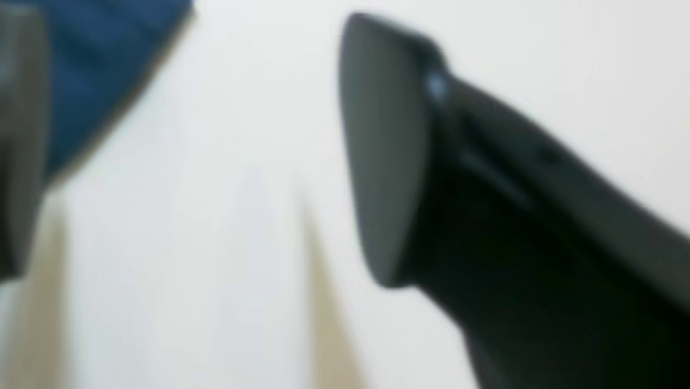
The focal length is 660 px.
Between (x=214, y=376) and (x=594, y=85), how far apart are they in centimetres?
12.2

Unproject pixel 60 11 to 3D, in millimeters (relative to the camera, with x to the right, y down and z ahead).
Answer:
(-68, -44, 145)

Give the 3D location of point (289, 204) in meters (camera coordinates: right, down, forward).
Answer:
(-0.014, 0.002, 0.169)

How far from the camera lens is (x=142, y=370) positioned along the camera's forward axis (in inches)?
6.44

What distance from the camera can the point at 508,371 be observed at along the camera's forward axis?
0.279ft

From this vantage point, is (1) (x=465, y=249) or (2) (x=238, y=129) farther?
(2) (x=238, y=129)

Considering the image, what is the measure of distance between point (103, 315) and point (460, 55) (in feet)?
0.37

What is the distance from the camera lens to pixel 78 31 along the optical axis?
0.480 ft

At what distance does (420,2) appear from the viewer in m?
0.17

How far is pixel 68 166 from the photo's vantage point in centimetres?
15.3

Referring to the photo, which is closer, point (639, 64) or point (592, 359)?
point (592, 359)

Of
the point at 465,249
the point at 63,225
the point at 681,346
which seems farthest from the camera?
the point at 63,225

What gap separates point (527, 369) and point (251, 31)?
0.11 meters

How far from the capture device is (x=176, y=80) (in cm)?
15.8

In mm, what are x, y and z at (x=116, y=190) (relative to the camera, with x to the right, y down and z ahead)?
(-57, 0, 157)

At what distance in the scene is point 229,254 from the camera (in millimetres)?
166

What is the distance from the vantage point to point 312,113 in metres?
0.17

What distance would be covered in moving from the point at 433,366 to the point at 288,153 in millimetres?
65

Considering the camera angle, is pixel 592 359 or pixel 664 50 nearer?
pixel 592 359

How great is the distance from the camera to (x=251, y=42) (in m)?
0.16

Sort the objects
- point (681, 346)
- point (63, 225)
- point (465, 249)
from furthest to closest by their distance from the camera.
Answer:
1. point (63, 225)
2. point (465, 249)
3. point (681, 346)

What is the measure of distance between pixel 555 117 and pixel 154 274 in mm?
110
